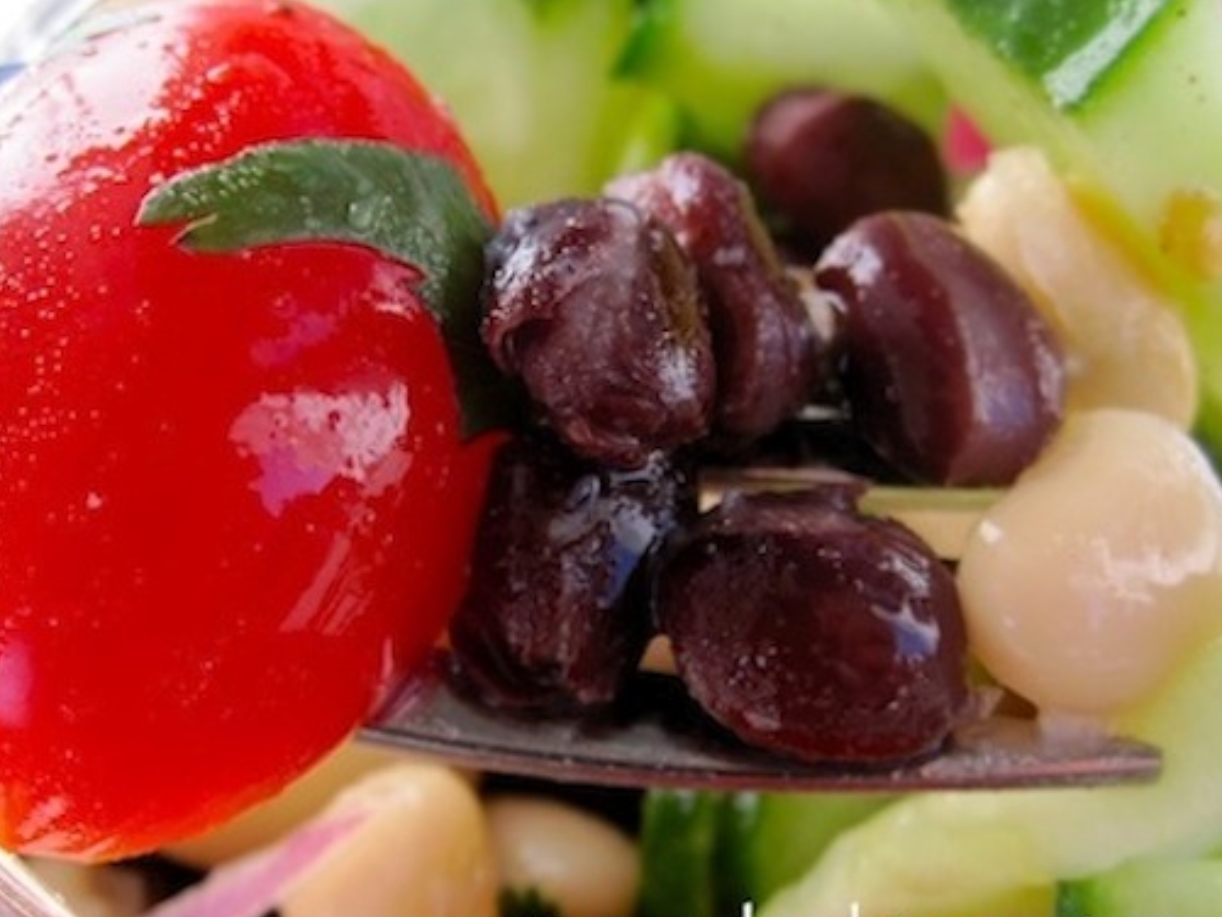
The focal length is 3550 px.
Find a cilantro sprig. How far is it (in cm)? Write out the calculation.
Pixel: (352, 213)
Opposite edges: (181, 174), (479, 291)
Apparent size = √((479 - 181)² + (291 - 174)²) = 320 px
Real size ≈ 1.1 cm
Distance from the camera = focal length · real size / apparent size = 3550 · 1.1 / 320 = 12.2 cm
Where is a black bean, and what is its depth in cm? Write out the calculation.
Pixel: (815, 627)
Opposite edges: (667, 549), (969, 710)
Apparent size = √((969 - 667)² + (710 - 549)²) = 342 px
Real size ≈ 1.2 cm
Distance from the camera = focal length · real size / apparent size = 3550 · 1.2 / 342 = 12.5 cm
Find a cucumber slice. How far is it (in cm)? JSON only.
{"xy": [1196, 786], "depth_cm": 13.4}
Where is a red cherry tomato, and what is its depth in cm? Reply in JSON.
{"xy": [147, 442], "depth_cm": 12.0}
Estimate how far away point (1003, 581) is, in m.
0.133
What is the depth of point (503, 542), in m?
0.128
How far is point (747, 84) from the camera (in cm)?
16.5
